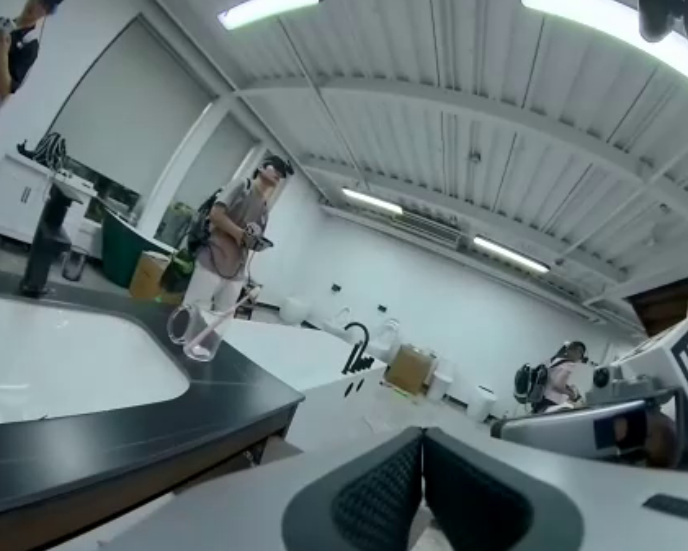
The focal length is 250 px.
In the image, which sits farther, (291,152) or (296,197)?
(296,197)

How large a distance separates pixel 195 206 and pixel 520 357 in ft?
19.43

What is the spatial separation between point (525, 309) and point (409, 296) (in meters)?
2.23

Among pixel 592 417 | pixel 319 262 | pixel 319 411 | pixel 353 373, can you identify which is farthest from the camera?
pixel 319 262

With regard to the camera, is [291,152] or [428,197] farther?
[291,152]

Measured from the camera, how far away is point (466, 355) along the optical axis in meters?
3.89

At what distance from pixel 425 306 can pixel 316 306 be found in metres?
2.30

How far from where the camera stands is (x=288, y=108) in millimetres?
3312

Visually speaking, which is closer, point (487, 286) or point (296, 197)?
point (487, 286)

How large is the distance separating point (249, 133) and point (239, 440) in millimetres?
4620

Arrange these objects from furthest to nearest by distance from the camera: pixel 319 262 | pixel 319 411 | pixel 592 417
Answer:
pixel 319 262
pixel 319 411
pixel 592 417

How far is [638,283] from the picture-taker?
5.371 ft

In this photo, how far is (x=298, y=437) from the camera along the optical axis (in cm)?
104.3

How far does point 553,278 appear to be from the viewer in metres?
3.30

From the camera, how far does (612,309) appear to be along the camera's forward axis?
2.63 m

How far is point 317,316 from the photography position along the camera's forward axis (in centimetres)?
525.8

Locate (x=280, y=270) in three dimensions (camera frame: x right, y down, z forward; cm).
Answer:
(-133.0, -11.1, 531.2)

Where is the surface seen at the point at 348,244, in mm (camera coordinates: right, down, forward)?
(95, -665, 5365)

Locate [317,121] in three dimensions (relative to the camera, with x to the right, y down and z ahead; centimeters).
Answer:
(-44.5, -213.2, 331.5)

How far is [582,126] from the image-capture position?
119.2 cm

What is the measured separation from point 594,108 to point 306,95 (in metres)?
3.00

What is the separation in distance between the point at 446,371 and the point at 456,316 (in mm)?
1052

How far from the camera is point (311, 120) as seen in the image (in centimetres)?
334.4
